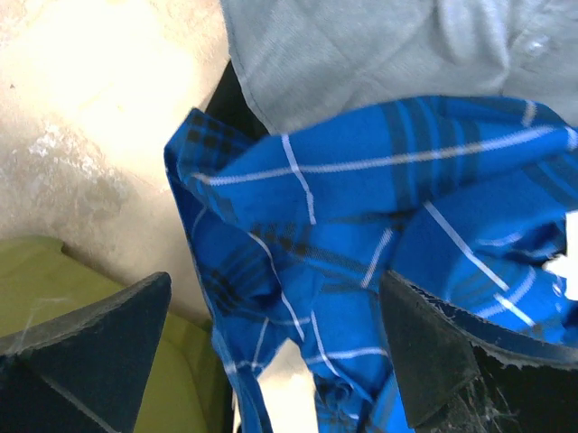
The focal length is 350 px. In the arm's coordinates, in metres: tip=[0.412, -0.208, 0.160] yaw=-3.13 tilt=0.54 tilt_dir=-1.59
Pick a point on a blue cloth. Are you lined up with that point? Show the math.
Blue cloth: at (450, 193)
Where the gripper would land: (276, 245)
Offset right in the picture ≈ 0.084 m
Offset up in the picture ≈ 0.030 m
Picture right, in the arm's axes = (cos(yaw), sin(yaw)) = (cos(-3.13), sin(-3.13)) = (-1.000, -0.012)
Picture up, in the arm's axes = (-sin(yaw), cos(yaw)) = (0.012, -1.000)
Move = offset right × picture right + offset up × picture up = 0.084 × (-1.000, -0.012) + 0.030 × (0.012, -1.000) = (-0.084, -0.031) m
Target = tip + move = (0.412, -0.208) + (-0.084, -0.031) = (0.328, -0.239) m
Length of the move = √((-0.084)² + (-0.031)²) = 0.090 m
Lined up (within 0.02 m)? 0.090 ≥ 0.02, so no
